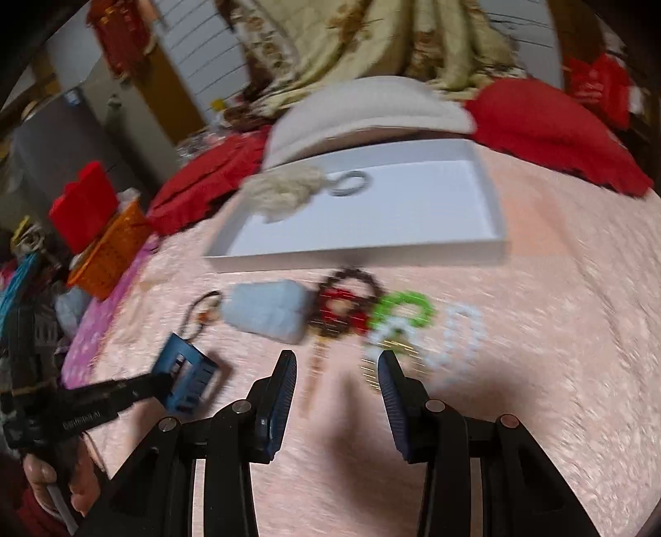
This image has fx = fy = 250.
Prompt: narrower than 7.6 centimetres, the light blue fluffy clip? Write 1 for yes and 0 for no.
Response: 1

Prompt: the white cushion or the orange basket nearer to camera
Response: white cushion

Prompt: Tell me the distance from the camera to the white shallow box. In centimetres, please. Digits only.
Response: 25.1

